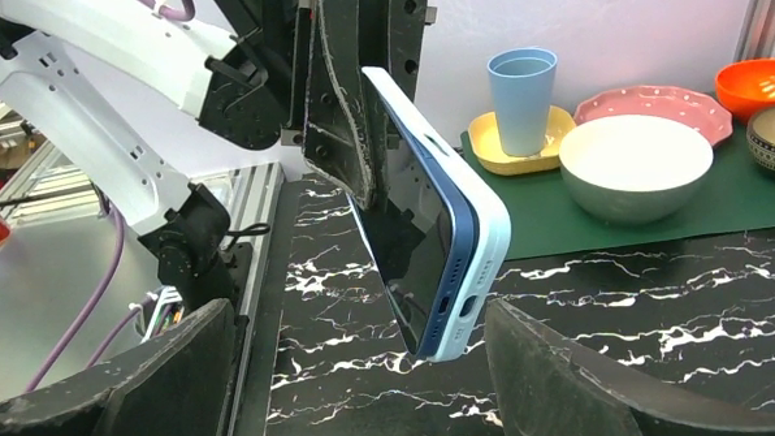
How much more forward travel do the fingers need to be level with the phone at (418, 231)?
0.048 metres
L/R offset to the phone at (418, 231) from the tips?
right: 0.023 metres
